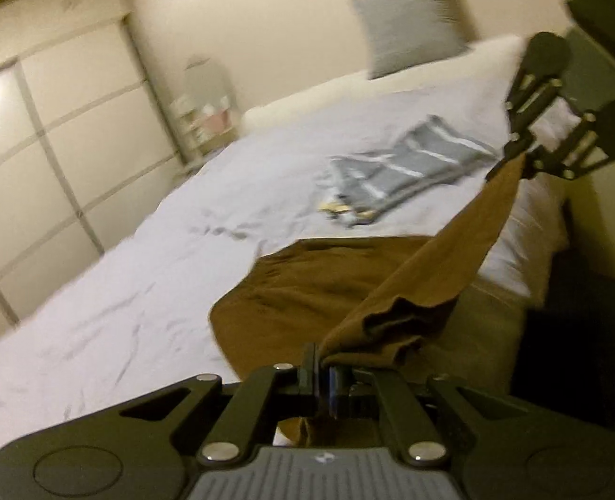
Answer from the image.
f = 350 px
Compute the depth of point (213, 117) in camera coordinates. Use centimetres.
231.0 centimetres or so.

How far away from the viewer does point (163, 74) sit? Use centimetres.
I'd say 248.3 centimetres.

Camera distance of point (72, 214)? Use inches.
Somewhere near 77.1 inches.

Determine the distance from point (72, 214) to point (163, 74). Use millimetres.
~1367 millimetres

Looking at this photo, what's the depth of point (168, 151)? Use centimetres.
It's 254.1 centimetres away.

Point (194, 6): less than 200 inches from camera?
Yes

